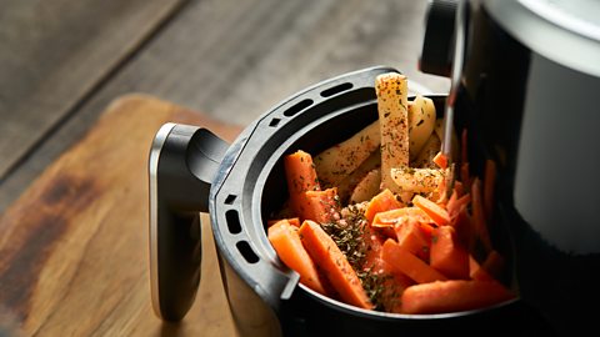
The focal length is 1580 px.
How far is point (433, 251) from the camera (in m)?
0.877
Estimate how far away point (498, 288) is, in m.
0.849
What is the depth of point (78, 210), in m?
1.158
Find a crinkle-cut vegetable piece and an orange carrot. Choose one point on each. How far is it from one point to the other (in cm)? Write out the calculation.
Crinkle-cut vegetable piece: at (393, 124), depth ≈ 94.3 cm
Orange carrot: at (453, 296), depth ≈ 85.8 cm
Gap across the image ≈ 10.0 cm
Depth gap = 94.3 − 85.8 = 8.5 cm
Total distance = √(gap across the image² + depth gap²) = √(10.0² + 8.5²) = 13.1 cm
